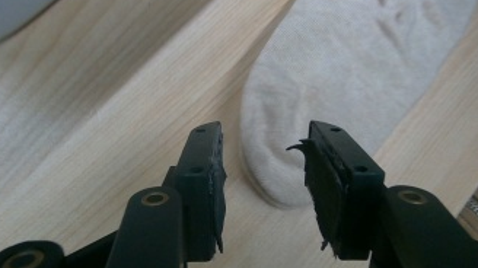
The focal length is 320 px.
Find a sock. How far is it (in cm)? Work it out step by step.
Position in the image: (366, 35)
Edges: (280, 24), (407, 111)
Apparent size = √((407 - 280)² + (111 - 24)²) = 154 px
True size ≈ 8.4 cm
Depth = focal length × true size / apparent size = 320 × 8.4 / 154 = 17.5 cm
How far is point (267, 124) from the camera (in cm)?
15.6
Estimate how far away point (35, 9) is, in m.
0.129
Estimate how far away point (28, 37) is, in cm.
13.5
